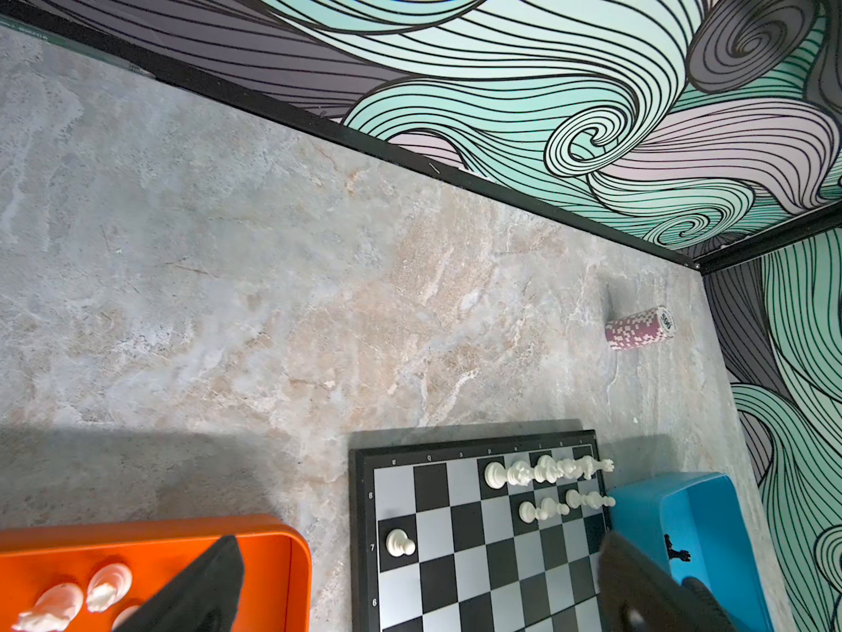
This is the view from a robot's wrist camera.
**Calculate the gripper-frame translation, excluding approach, that aligns the gripper with the board seen at (495, 588).**
6.3 centimeters to the right and 21.6 centimeters down, then it's aligned.

**The white pawn seen at (400, 545) is on the left or the right of the end effector?**
Easy: left.

**Along the approach direction, how far is the white pawn seen at (400, 545) past the fingertips?**
That'd be 11.0 centimeters.

